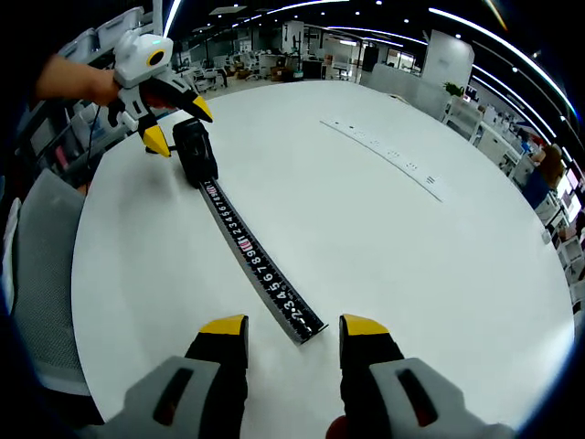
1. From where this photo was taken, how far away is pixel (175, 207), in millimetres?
about 222 mm
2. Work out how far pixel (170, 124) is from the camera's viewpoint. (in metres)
about 0.420 m
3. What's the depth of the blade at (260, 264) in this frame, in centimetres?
about 16.8 cm
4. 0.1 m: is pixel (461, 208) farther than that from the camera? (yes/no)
yes
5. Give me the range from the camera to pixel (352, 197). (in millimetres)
about 240 mm
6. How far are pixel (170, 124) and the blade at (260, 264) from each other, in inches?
about 20.8 in
